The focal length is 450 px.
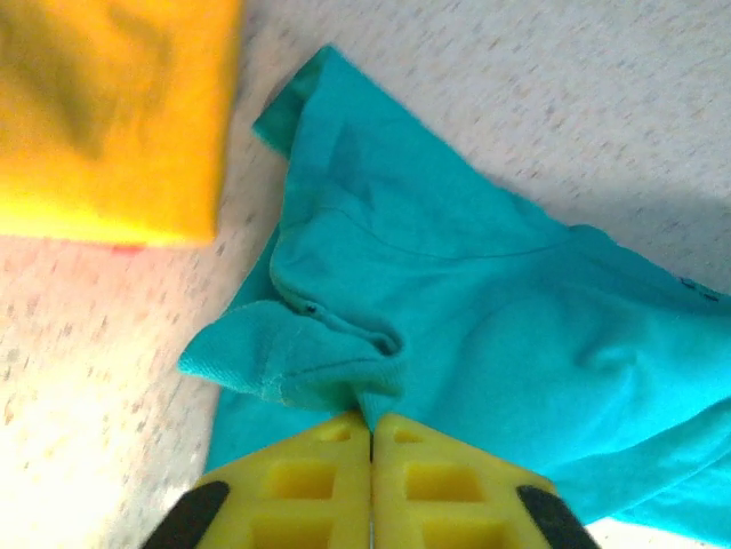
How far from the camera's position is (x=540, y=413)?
0.226 meters

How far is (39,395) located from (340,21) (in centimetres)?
21.2

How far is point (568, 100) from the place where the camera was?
0.255 meters

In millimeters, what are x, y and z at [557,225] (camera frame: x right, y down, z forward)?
(108, -27, 249)

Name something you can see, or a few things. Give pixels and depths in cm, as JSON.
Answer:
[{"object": "mustard-yellow t-shirt", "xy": [109, 114], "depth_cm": 12.9}]

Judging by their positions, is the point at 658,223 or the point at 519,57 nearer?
the point at 519,57

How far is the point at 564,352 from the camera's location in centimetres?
23.6

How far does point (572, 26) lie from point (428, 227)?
153 mm

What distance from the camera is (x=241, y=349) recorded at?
0.416 ft

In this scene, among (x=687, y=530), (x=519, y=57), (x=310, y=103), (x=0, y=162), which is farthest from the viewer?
(x=687, y=530)

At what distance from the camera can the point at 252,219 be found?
7.93 inches

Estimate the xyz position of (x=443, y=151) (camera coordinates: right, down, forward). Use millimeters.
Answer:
(39, -62, 224)

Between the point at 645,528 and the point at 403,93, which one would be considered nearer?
the point at 403,93

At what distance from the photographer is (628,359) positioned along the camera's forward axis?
235 mm

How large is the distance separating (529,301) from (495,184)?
6.6cm

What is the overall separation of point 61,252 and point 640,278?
0.968 feet

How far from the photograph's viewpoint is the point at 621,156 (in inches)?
10.52

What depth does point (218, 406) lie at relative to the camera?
19.5 centimetres
